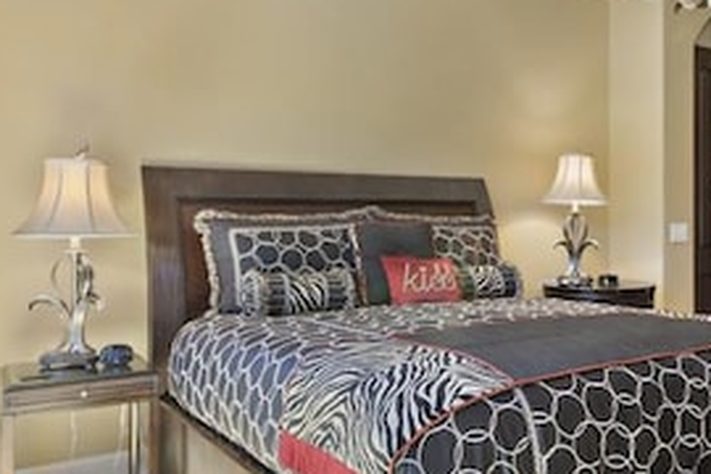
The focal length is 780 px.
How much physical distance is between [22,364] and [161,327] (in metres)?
0.57

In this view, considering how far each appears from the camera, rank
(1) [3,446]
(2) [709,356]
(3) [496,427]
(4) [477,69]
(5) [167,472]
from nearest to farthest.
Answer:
(3) [496,427] < (2) [709,356] < (1) [3,446] < (5) [167,472] < (4) [477,69]

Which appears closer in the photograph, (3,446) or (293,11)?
(3,446)

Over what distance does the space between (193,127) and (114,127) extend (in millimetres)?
353

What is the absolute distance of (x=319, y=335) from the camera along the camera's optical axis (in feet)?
9.27

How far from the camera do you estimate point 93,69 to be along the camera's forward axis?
12.6 feet

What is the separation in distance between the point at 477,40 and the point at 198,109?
1.79 m

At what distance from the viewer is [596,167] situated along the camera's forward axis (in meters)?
5.31

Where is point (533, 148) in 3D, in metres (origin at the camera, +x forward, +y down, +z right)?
(5.03, -0.58, 1.19)

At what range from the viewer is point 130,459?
3.73 meters

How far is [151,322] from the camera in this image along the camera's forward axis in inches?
153

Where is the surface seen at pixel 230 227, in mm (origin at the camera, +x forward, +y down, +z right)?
(3759, -44, -532)

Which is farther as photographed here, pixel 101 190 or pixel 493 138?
pixel 493 138

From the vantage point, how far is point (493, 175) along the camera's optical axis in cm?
489

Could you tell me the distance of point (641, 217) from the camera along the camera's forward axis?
5101mm

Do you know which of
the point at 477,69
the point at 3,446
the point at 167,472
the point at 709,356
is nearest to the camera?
the point at 709,356

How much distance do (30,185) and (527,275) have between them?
289cm

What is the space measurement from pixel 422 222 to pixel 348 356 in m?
1.88

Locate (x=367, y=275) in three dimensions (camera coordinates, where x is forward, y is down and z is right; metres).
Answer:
(3.82, 0.18, 0.08)

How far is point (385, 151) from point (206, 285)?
1.27 m

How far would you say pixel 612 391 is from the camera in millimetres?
2047

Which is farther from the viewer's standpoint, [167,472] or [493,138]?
[493,138]

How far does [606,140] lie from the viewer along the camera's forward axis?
5328 millimetres
